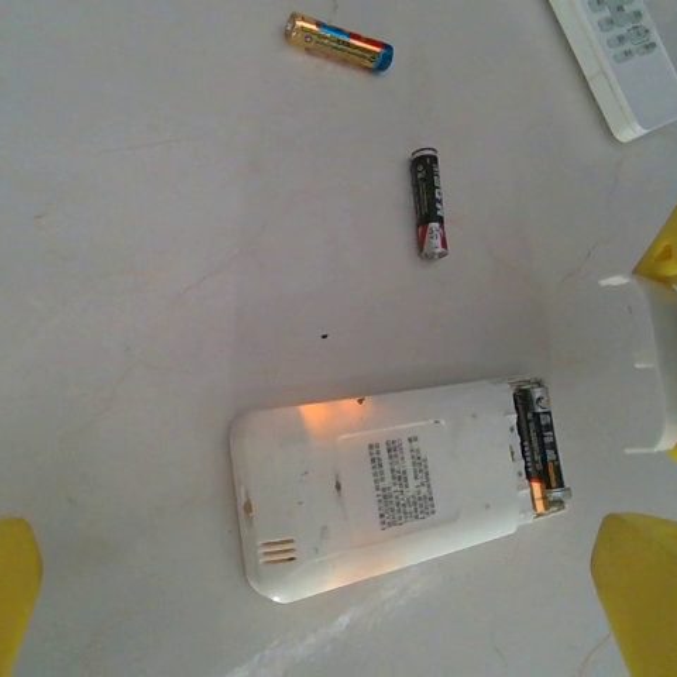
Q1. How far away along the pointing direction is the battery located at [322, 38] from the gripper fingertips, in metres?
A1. Roughly 0.161 metres

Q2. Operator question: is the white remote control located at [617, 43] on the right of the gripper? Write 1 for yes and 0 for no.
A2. 1

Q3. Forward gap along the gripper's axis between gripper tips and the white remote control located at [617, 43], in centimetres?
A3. Roughly 23.5 centimetres

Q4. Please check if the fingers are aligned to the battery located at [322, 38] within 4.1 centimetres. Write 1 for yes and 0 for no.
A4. 0

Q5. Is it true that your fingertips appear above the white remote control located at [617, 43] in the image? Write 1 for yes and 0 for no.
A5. 0

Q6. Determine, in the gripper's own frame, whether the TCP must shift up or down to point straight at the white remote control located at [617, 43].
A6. Up

